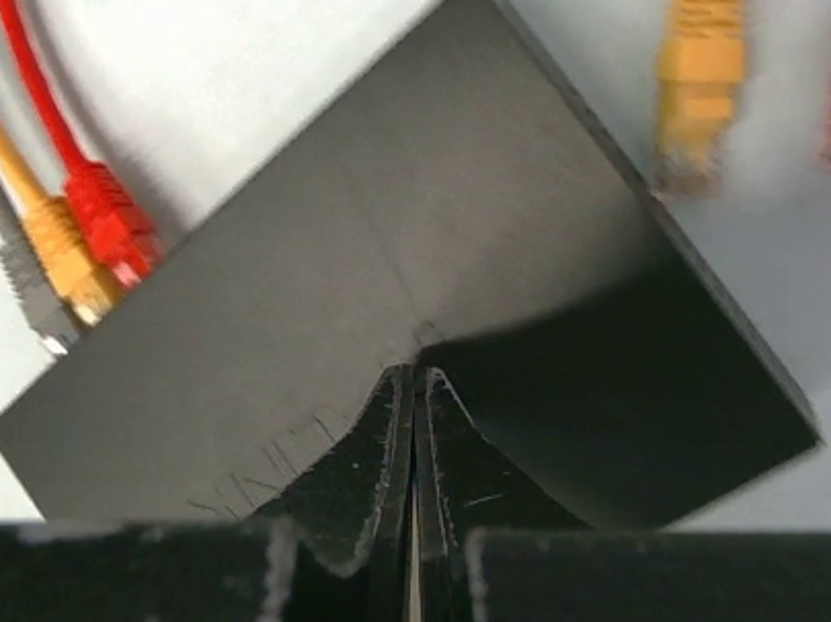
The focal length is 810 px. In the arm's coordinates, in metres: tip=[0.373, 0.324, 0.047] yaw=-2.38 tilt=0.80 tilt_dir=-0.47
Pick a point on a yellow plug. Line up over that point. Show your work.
Yellow plug: pixel (81, 282)
Going straight down, the gripper lands at: (447, 361)
Error right in the picture ≈ -0.086 m
Error up in the picture ≈ 0.014 m
Picture right, in the arm's axes = (cos(yaw), sin(yaw)) = (cos(-2.38), sin(-2.38)) = (-0.724, -0.690)
Picture up, in the arm's axes = (-sin(yaw), cos(yaw)) = (0.690, -0.724)
Move = error right × picture right + error up × picture up = -0.086 × (-0.724, -0.690) + 0.014 × (0.690, -0.724) = (0.072, 0.049) m
New position = tip + move = (0.373, 0.324) + (0.072, 0.049) = (0.445, 0.373) m
Length of the move = √(0.072² + 0.049²) = 0.087 m
Lined up to begin with (within 0.02 m)? 0.087 ≥ 0.02, so no
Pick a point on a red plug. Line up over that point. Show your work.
Red plug: pixel (117, 230)
Going straight down, the gripper lands at: (447, 361)
Error right in the picture ≈ -0.077 m
Error up in the picture ≈ 0.026 m
Picture right, in the arm's axes = (cos(yaw), sin(yaw)) = (cos(-2.38), sin(-2.38)) = (-0.724, -0.690)
Picture up, in the arm's axes = (-sin(yaw), cos(yaw)) = (0.690, -0.724)
Move = error right × picture right + error up × picture up = -0.077 × (-0.724, -0.690) + 0.026 × (0.690, -0.724) = (0.074, 0.034) m
New position = tip + move = (0.373, 0.324) + (0.074, 0.034) = (0.447, 0.358) m
Length of the move = √(0.074² + 0.034²) = 0.081 m
Lined up to begin with (within 0.02 m)? 0.081 ≥ 0.02, so no
